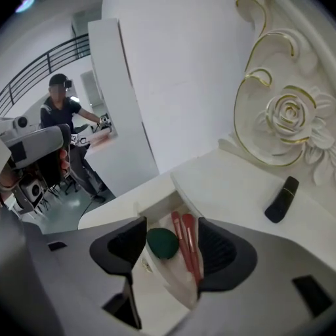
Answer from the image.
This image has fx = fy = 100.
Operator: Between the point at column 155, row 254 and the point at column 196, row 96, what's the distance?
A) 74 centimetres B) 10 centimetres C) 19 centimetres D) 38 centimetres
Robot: D)
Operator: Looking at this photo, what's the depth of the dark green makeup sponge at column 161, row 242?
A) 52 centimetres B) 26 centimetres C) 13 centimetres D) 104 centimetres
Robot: C)
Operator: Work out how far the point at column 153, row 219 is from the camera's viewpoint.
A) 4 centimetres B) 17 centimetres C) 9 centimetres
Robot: B)
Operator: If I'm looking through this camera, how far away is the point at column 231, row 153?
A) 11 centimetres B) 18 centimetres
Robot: B)
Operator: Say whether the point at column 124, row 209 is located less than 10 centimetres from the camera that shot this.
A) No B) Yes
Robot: A)
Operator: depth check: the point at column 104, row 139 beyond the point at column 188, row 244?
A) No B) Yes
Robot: B)
